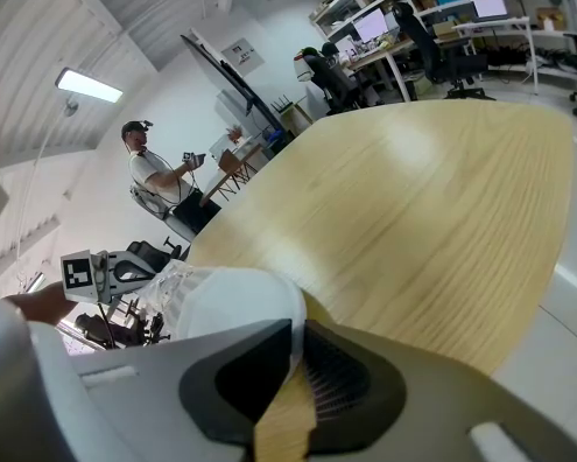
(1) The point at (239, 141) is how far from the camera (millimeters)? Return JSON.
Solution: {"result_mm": 2092}
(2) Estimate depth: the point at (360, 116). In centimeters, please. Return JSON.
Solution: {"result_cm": 32.2}
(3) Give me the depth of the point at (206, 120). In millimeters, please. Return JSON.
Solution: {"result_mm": 2576}
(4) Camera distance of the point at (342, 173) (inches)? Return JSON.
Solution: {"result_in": 8.9}
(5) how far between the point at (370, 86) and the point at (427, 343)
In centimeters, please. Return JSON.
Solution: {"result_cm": 307.6}
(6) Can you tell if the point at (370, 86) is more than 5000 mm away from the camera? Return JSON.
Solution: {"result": false}
